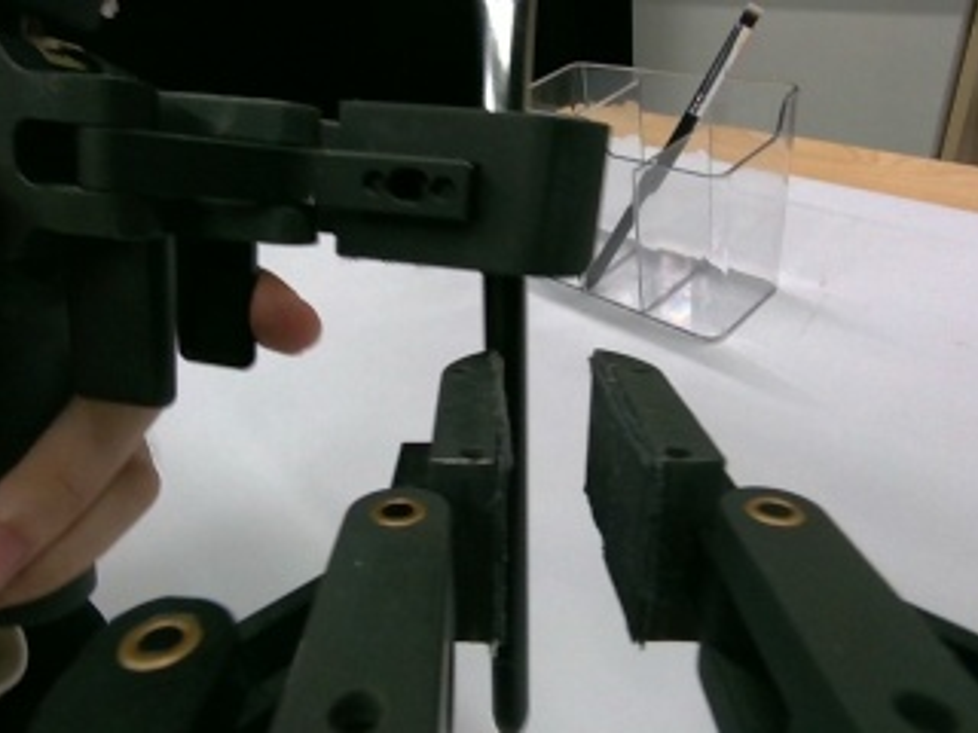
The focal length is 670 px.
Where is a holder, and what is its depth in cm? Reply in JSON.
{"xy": [692, 267], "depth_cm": 29.4}
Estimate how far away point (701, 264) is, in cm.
28.9
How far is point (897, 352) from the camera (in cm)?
28.7
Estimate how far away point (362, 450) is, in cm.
30.7
